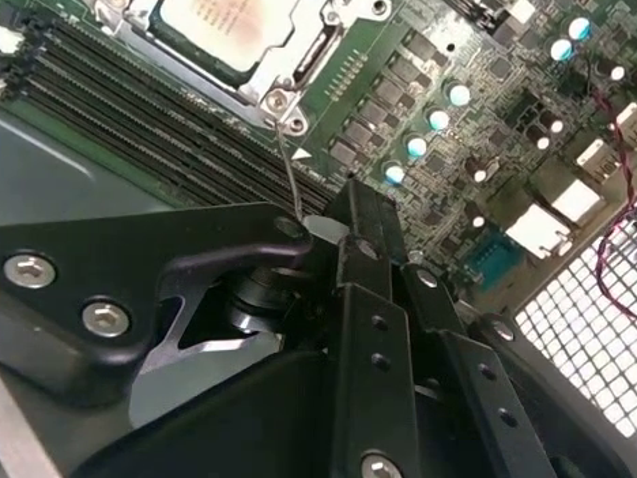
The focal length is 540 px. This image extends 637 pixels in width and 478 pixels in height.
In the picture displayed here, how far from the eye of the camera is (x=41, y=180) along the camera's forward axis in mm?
209

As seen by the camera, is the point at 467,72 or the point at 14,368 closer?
the point at 14,368

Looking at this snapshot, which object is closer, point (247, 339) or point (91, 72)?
point (247, 339)

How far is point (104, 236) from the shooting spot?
3.33 inches

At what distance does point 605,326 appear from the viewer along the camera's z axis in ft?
0.61

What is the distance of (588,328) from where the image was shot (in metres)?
0.19

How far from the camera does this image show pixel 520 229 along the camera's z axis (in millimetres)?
219

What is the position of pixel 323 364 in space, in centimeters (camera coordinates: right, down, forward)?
(0.1, 2.0, 8.6)

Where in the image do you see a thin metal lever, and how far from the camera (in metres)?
[289, 168], 0.233 metres

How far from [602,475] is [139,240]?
0.09 metres

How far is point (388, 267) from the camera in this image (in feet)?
0.39

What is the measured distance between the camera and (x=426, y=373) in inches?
3.92

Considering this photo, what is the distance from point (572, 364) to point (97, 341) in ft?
0.57

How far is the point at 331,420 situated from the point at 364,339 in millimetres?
19

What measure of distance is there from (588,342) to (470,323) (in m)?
0.10

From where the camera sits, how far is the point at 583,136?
22.3cm

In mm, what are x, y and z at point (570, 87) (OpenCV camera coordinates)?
(104, -62, 219)

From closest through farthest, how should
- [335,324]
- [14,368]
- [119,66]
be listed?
[14,368] < [335,324] < [119,66]
